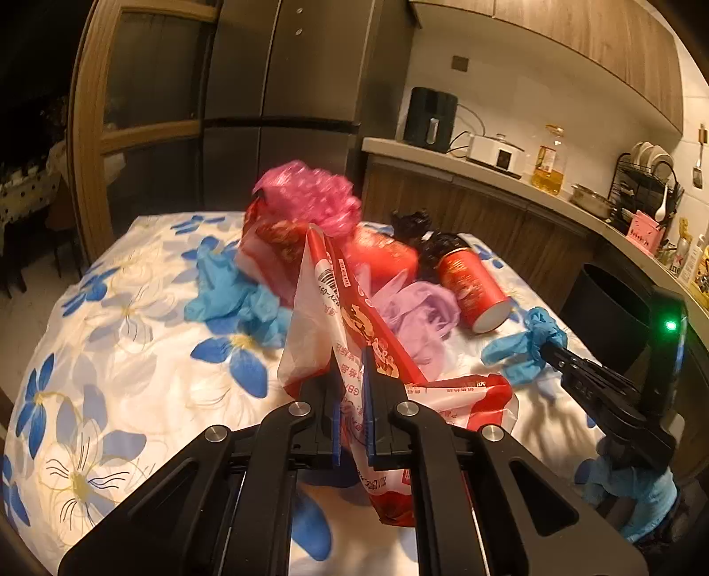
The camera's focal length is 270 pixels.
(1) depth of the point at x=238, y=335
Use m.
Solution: 0.227 metres
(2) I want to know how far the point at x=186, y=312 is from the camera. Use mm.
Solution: 226 millimetres
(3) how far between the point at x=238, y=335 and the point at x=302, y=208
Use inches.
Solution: 5.0 inches
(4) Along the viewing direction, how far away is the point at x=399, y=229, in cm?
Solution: 36.2 centimetres
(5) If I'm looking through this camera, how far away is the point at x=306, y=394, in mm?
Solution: 88 millimetres
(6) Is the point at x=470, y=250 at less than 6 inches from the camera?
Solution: no
